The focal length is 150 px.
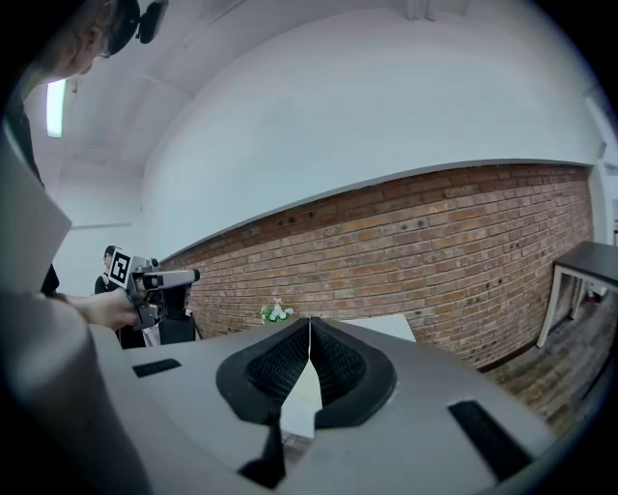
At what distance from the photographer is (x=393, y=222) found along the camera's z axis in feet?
2.17

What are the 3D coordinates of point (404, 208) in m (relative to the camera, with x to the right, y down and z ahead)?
(0.465, -0.198, 0.637)

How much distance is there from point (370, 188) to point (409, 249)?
368 mm

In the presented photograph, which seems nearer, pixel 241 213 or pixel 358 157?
pixel 358 157

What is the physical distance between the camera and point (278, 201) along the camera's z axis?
0.69m

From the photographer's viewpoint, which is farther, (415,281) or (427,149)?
(415,281)

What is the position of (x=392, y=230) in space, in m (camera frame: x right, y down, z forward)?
(0.412, -0.089, 0.669)

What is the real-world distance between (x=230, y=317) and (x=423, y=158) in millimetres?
1696

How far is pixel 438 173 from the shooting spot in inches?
21.54

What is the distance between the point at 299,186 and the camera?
651 mm

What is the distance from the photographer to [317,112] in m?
0.57

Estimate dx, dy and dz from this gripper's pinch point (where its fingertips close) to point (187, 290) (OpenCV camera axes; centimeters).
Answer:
(-25.6, 3.8, 15.1)

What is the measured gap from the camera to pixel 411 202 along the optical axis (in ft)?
2.03

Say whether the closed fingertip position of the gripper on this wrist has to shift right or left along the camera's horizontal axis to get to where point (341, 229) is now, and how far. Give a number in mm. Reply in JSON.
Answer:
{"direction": "right", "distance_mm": 174}

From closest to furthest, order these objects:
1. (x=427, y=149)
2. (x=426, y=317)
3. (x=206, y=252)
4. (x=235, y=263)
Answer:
(x=427, y=149), (x=426, y=317), (x=235, y=263), (x=206, y=252)

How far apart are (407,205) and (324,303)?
69.0 centimetres

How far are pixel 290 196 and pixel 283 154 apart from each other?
9.02 inches

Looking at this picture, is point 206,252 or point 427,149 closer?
point 427,149

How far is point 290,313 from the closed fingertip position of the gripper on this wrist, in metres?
0.77

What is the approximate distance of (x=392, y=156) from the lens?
1.646ft

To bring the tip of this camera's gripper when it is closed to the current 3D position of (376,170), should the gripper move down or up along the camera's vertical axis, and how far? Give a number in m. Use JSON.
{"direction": "up", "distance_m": 0.374}

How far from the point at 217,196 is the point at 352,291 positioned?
1.01 meters

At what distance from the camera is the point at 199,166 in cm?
87.0

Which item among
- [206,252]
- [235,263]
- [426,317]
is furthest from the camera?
[206,252]

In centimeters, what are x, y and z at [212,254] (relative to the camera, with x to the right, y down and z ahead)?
(-83.3, 5.4, 113.4)

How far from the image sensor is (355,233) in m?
0.73

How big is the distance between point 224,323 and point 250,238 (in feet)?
3.03
